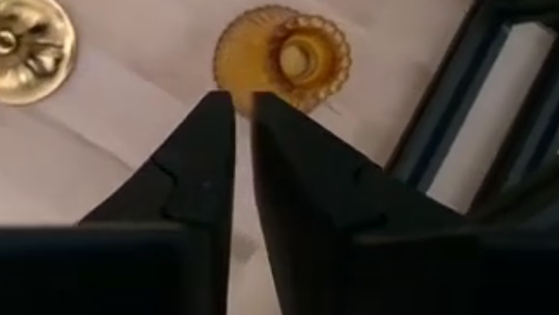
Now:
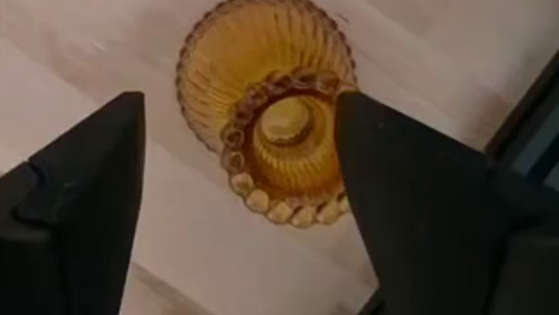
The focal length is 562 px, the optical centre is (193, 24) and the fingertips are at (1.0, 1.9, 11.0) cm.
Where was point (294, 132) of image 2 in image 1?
[304, 66]
